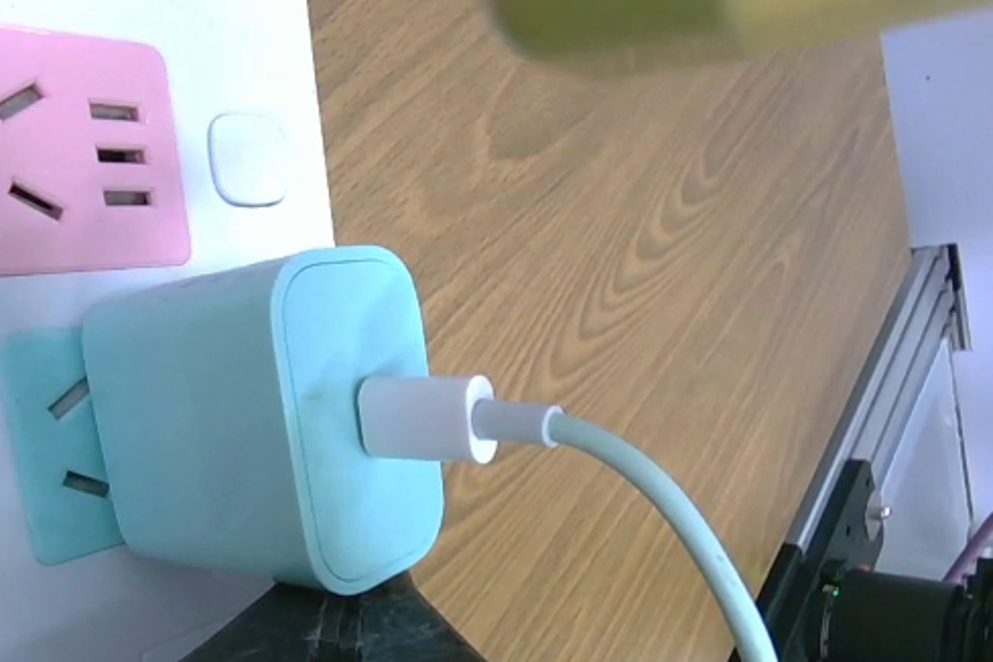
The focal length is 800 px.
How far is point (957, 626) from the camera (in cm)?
36.0
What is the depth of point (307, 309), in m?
0.096
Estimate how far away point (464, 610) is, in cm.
22.7
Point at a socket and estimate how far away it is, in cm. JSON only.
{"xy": [61, 116], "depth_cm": 11.3}
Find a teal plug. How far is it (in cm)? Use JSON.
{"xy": [224, 376], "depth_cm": 9.9}
